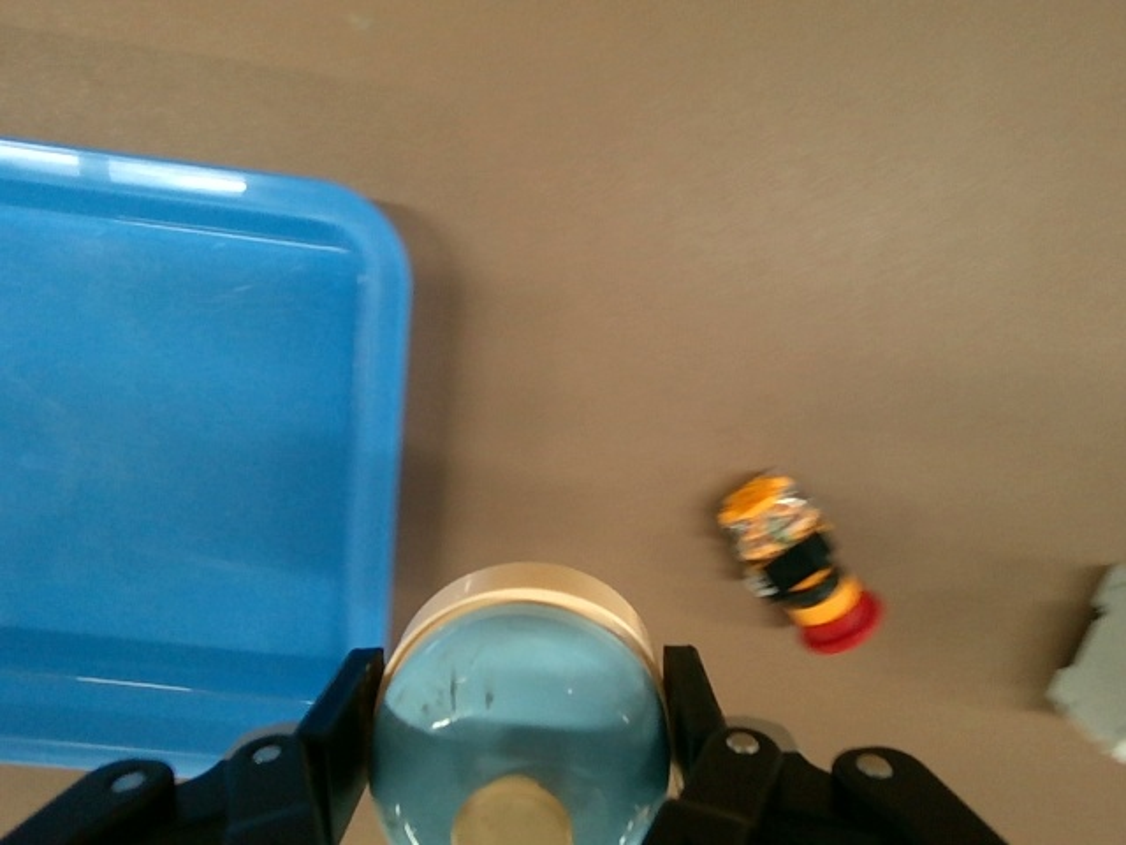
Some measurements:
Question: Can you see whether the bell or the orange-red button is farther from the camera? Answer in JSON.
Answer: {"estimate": "orange-red button"}

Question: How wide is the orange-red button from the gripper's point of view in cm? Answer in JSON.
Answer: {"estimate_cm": 4.0}

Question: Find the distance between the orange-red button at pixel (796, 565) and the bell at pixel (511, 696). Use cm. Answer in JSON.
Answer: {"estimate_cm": 19.5}

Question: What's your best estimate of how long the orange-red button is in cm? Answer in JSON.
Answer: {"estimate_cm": 8.3}

